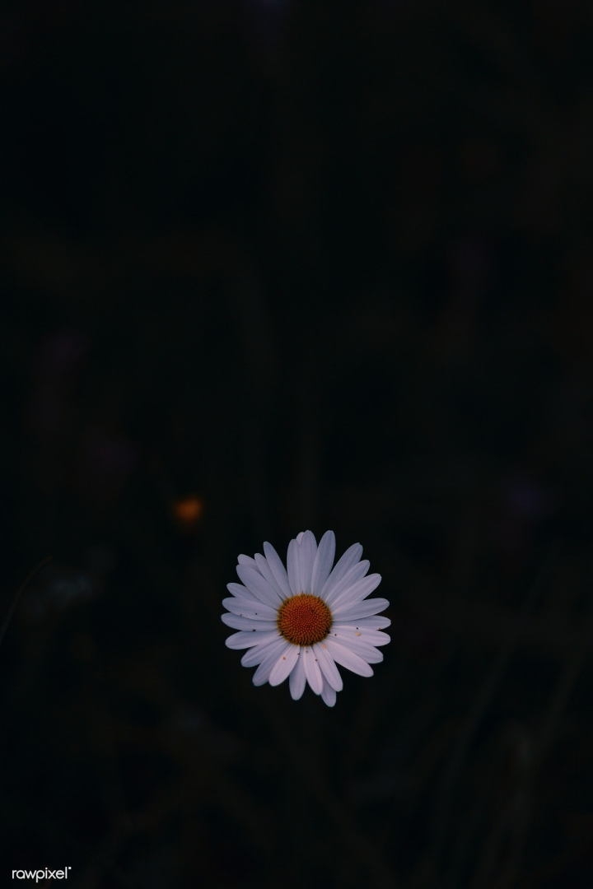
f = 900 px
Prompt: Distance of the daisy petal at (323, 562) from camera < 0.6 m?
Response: Yes

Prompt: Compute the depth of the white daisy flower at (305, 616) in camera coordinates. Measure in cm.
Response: It's 26.2 cm away.

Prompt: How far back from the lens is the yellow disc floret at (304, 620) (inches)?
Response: It's roughly 10.3 in from the lens.

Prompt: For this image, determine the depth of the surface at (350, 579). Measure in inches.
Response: It's roughly 10.4 in from the lens.

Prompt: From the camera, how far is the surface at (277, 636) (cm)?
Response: Around 26.3 cm.

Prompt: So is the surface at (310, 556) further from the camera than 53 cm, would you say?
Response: No

